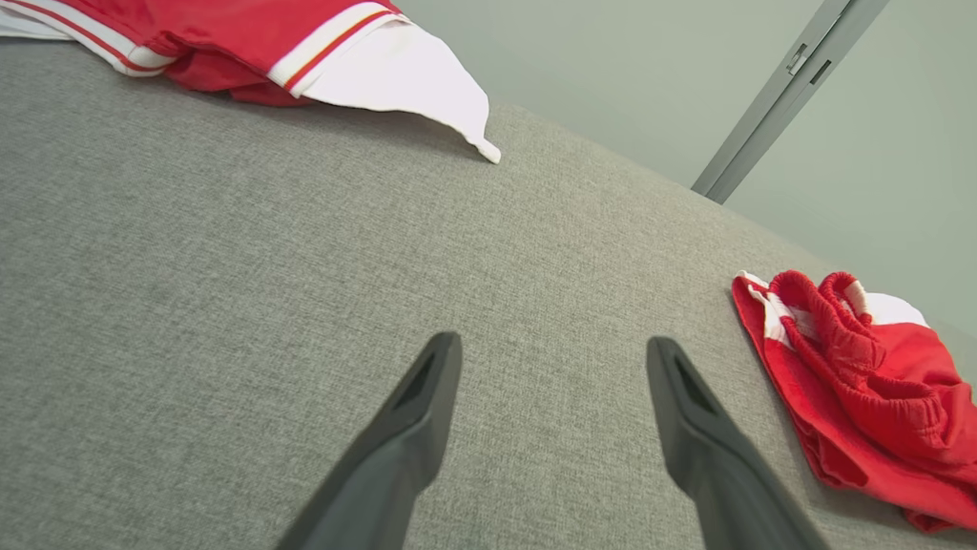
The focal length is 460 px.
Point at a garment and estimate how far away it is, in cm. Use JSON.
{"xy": [898, 437], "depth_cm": 22.2}
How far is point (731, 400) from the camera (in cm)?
23.2
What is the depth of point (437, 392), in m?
0.09
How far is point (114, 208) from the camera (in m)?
0.17
